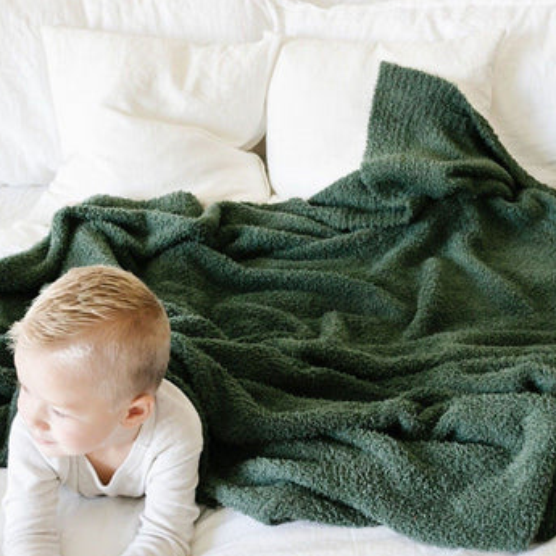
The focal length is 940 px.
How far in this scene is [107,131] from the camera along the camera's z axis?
1868 millimetres

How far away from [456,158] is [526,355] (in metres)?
0.59

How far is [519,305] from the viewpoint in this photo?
148 centimetres

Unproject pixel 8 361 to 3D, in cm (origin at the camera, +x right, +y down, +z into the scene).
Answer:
(-37, 12, 132)

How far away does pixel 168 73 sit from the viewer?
6.36 feet

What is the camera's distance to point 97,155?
1.87 metres

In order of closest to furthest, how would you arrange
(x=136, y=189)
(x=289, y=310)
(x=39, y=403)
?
(x=39, y=403)
(x=289, y=310)
(x=136, y=189)

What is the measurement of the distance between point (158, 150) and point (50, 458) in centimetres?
91

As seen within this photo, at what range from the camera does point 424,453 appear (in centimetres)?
111

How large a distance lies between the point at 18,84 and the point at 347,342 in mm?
1025

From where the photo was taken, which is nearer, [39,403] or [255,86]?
[39,403]

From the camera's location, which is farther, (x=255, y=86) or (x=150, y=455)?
(x=255, y=86)

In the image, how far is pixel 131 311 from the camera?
3.32ft

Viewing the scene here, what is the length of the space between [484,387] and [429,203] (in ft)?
1.95

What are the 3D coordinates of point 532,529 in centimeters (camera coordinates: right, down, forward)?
(27, 27, 98)

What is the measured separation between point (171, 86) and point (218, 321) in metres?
0.68

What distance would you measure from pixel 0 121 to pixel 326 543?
4.33 ft

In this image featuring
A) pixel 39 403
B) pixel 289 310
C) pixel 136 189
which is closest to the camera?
pixel 39 403

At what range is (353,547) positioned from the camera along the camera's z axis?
103 cm

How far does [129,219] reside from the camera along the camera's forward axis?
163 cm

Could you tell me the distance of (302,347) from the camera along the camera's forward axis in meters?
1.30

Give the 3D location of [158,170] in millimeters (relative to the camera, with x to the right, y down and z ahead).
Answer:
(-229, -207, 1847)

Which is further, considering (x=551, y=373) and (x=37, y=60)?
(x=37, y=60)
